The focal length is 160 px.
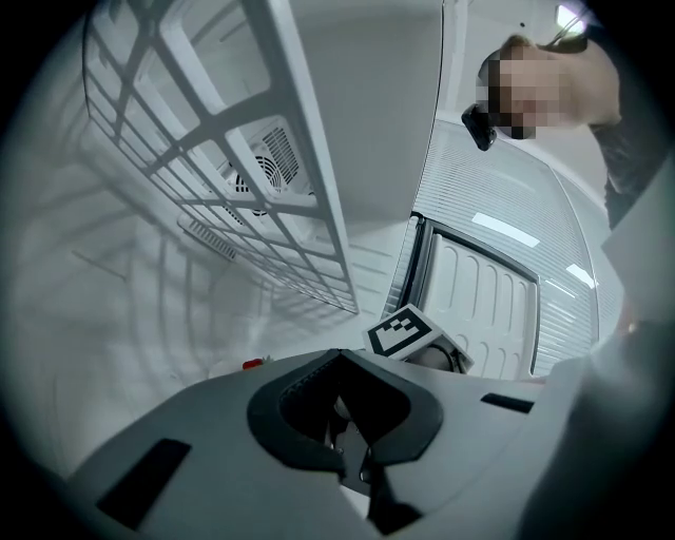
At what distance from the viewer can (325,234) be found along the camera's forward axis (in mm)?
353

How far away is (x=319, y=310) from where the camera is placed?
0.291 m

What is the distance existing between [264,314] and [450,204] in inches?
26.47

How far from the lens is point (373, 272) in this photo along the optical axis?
1.001ft

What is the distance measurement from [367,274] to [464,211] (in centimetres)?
48.1

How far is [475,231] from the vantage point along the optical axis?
16.88 inches

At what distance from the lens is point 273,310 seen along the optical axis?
0.986ft

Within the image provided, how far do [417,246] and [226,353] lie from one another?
40.7 centimetres

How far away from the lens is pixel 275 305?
0.996 feet

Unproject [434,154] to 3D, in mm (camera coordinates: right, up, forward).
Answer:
(471, 573, 602)

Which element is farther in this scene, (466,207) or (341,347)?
(466,207)

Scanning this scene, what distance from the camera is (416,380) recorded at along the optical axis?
0.062 meters

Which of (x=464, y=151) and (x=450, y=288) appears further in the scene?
(x=464, y=151)

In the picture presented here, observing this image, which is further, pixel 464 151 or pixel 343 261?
pixel 464 151

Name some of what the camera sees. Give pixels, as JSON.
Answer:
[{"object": "wire shelf", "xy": [243, 159]}]

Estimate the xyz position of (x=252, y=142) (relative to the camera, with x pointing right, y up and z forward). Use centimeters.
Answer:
(-10.8, 16.5, 15.6)

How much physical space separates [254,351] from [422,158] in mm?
448

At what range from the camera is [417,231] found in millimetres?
327
